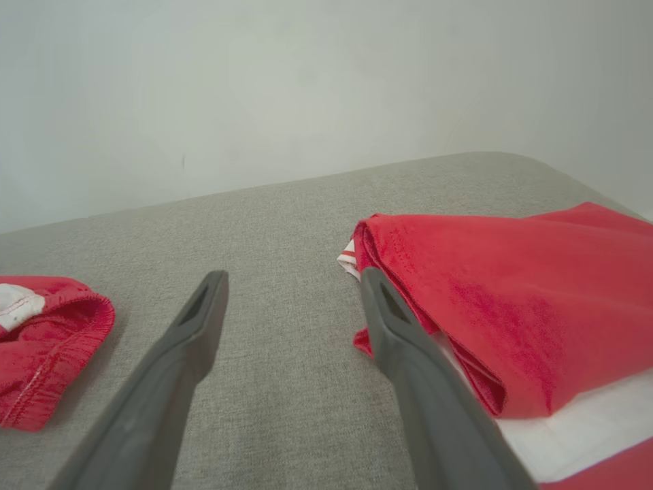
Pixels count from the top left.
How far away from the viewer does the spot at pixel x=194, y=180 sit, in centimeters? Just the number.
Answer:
51.8
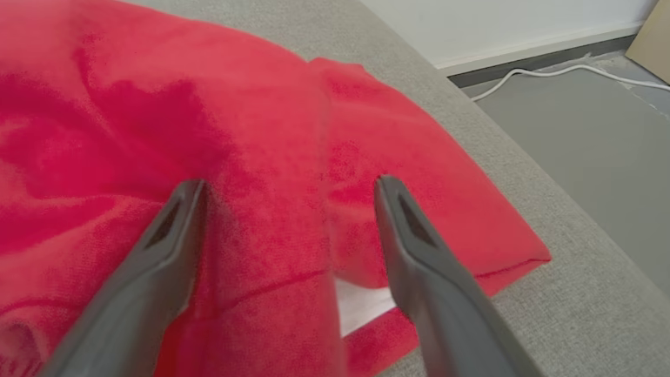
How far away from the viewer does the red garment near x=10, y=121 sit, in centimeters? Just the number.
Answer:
11.5
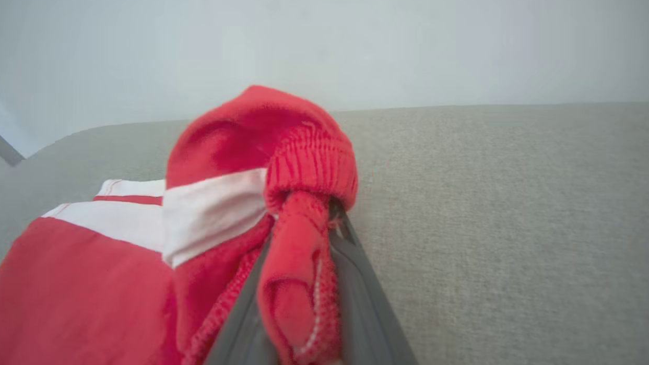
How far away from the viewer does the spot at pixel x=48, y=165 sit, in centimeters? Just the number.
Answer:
31.1
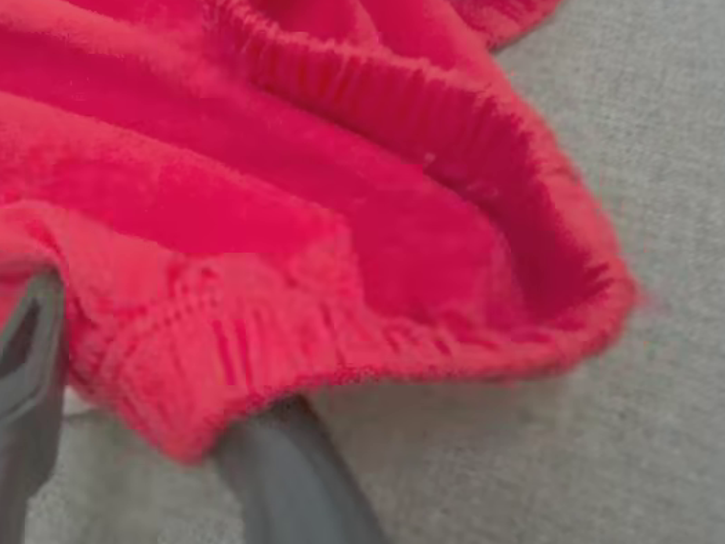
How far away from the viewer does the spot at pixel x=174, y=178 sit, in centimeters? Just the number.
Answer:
11.6
